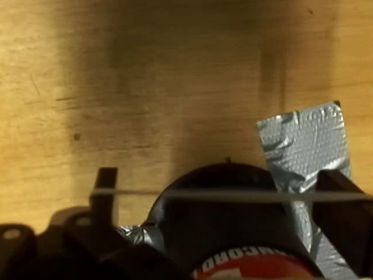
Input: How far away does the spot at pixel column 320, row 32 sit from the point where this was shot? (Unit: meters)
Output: The depth is 0.239 meters.
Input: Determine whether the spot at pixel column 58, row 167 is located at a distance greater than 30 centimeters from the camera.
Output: No
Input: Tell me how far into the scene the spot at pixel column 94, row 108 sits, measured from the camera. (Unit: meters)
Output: Approximately 0.244 meters.
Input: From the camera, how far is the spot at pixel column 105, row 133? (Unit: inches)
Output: The spot at pixel column 105, row 133 sits about 9.8 inches away.
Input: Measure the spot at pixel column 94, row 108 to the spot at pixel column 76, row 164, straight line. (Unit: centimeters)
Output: About 3.8 centimeters apart.
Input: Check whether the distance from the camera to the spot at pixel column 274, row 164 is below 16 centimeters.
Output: No
